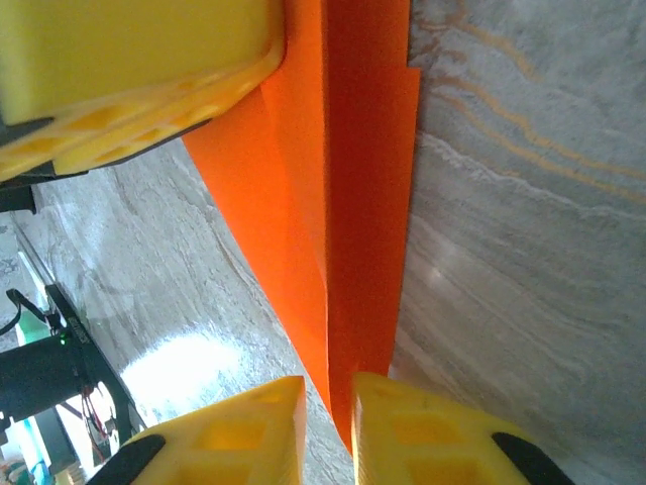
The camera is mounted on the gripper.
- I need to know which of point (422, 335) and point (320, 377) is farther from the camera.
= point (320, 377)
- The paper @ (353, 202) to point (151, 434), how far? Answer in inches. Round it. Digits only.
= 2
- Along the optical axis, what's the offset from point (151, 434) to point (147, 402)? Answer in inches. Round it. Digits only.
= 8
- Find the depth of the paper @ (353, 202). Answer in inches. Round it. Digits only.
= 3
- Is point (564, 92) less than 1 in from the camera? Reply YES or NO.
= NO
